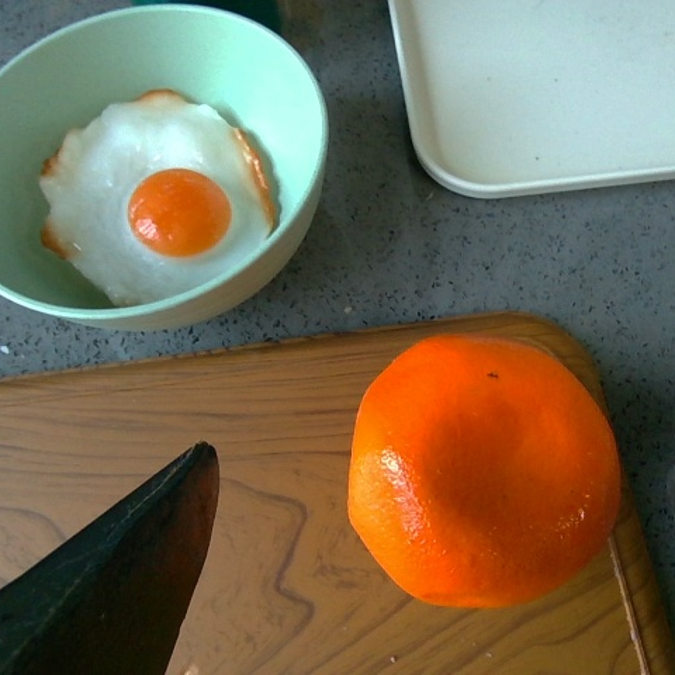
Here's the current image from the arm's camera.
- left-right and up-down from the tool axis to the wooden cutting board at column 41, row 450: left by 13.0cm, then down by 6.0cm
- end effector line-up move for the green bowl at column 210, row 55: left by 8.1cm, then up by 5.8cm
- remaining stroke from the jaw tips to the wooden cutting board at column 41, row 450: 7.3cm
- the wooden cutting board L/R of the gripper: left
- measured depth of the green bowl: 22.6cm
